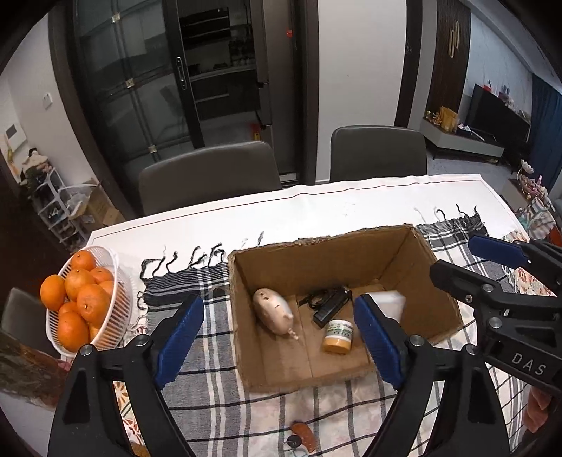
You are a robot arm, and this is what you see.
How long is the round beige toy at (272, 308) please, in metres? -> I make the round beige toy at (272, 308) about 0.069 metres.
